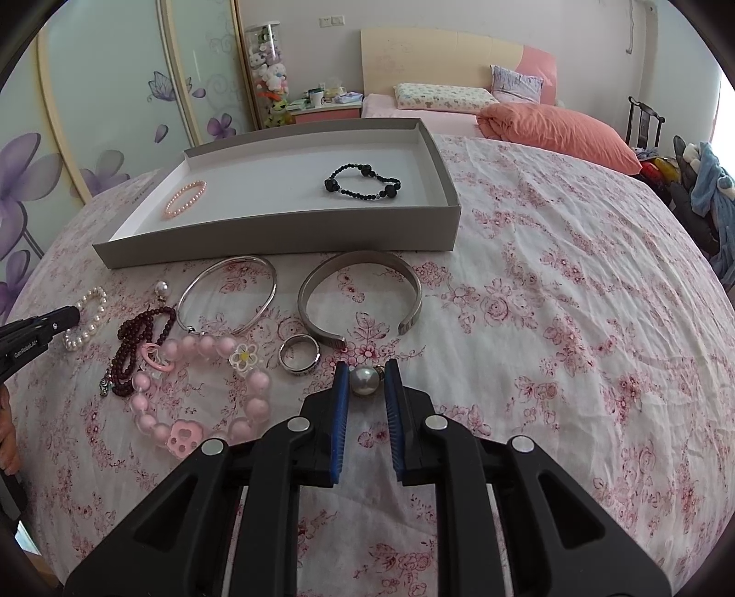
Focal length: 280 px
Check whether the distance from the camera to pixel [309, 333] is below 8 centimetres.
no
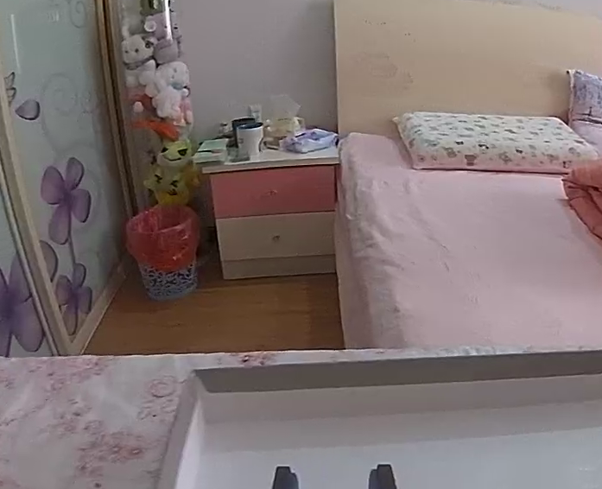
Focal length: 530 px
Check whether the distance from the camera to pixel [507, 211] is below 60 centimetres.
no
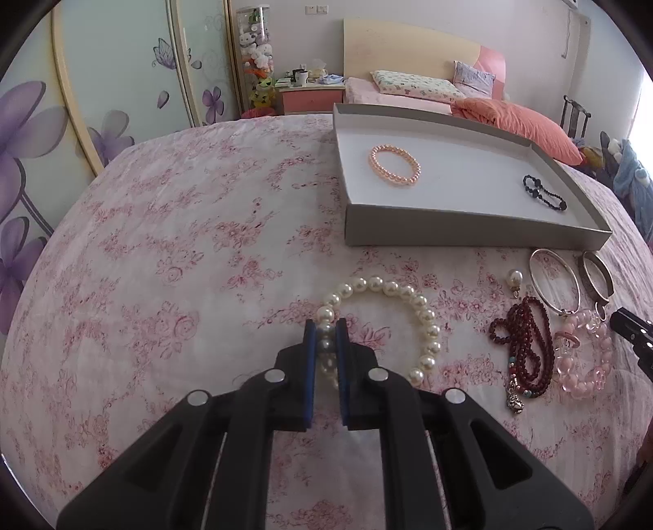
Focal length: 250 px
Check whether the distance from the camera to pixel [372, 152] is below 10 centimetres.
no
